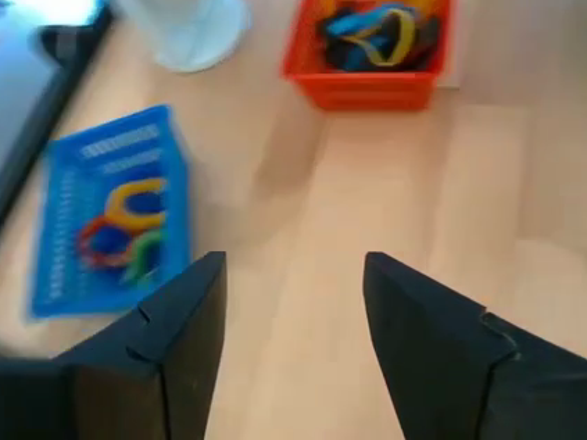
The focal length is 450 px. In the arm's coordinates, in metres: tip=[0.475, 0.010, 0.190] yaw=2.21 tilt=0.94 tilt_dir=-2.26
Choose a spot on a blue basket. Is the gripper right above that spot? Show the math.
Blue basket: pixel (126, 150)
Where the gripper would land: (370, 388)
Gap right in the picture ≈ -0.174 m
Gap up in the picture ≈ 0.190 m
Picture right, in the arm's axes = (cos(yaw), sin(yaw)) = (cos(2.21), sin(2.21)) = (-0.597, 0.803)
Picture up, in the arm's axes = (-sin(yaw), cos(yaw)) = (-0.803, -0.597)
Move = gap right · picture right + gap up · picture up = -0.174 · (-0.597, 0.803) + 0.190 · (-0.803, -0.597) = (-0.049, -0.253) m
New position = tip + move = (0.475, 0.010) + (-0.049, -0.253) = (0.426, -0.243) m
Length of the move = √((-0.049)² + (-0.253)²) = 0.258 m
Lined up (within 0.02 m)? 0.258 ≥ 0.02, so no
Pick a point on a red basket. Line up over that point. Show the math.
Red basket: pixel (339, 90)
Where the gripper would land: (370, 388)
Gap right in the picture ≈ 0.008 m (measured in the arm's xy plane; from this camera angle, the point appears left of the landing spot)
Gap up in the picture ≈ 0.196 m
Picture right, in the arm's axes = (cos(yaw), sin(yaw)) = (cos(2.21), sin(2.21)) = (-0.597, 0.803)
Picture up, in the arm's axes = (-sin(yaw), cos(yaw)) = (-0.803, -0.597)
Move = gap right · picture right + gap up · picture up = 0.008 · (-0.597, 0.803) + 0.196 · (-0.803, -0.597) = (-0.162, -0.111) m
New position = tip + move = (0.475, 0.010) + (-0.162, -0.111) = (0.313, -0.101) m
Length of the move = √((-0.162)² + (-0.111)²) = 0.196 m
Lined up to begin with (within 0.02 m)? 0.196 ≥ 0.02, so no
